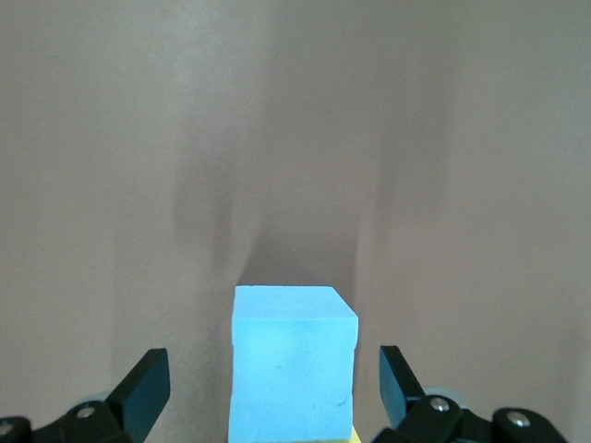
Measured from the camera, the light blue block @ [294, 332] is 160 mm away.
The end effector points straight at the light blue block after shifting 9 mm right and 11 mm up.
